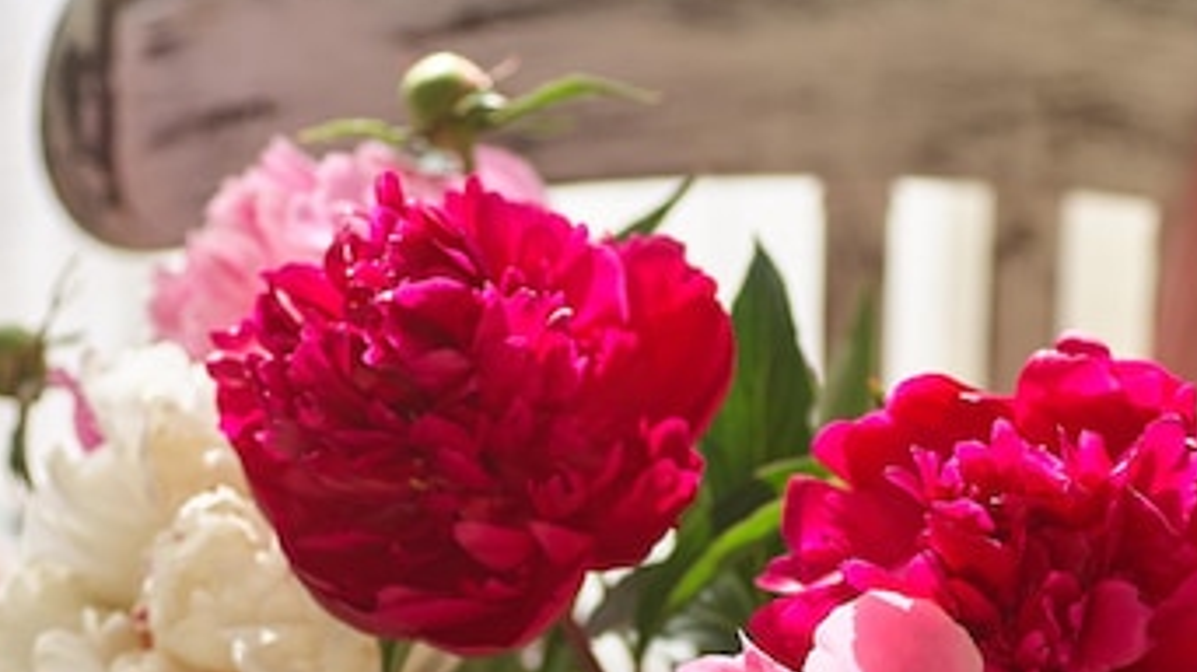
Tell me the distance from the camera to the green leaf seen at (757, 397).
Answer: 1.106 metres
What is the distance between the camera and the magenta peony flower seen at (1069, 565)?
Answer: 0.902 metres
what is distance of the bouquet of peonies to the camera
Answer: 0.954 metres
